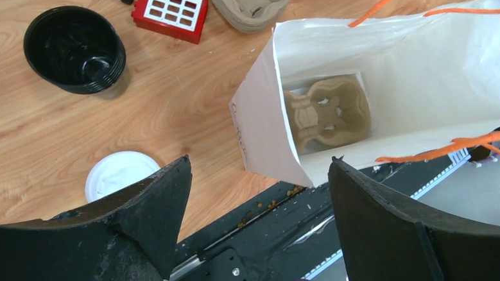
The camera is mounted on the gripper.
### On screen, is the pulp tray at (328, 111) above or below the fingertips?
above

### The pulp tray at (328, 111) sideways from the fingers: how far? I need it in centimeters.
right by 11.6cm

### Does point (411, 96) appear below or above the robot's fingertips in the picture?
above

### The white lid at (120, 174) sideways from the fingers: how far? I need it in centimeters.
left by 19.0cm

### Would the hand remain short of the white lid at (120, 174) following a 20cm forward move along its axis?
no

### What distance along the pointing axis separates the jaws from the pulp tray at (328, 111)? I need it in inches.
~9.7in

